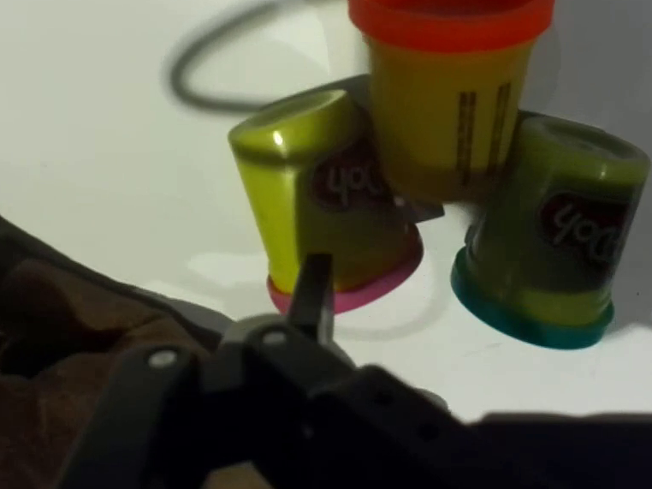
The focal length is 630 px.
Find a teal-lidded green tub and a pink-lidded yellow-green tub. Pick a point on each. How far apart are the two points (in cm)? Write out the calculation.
Teal-lidded green tub: at (563, 220), depth ≈ 17.1 cm
Pink-lidded yellow-green tub: at (293, 194), depth ≈ 17.6 cm
Offset across the image ≈ 7.5 cm
Depth offset = 17.6 − 17.1 = 0.5 cm
Distance = √(offset across the image² + depth offset²) = √(7.5² + 0.5²) = 7.5 cm
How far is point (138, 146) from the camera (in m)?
0.22
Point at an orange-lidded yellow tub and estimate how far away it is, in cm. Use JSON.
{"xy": [449, 108], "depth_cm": 15.6}
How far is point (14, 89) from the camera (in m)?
0.21
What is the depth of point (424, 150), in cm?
16.5
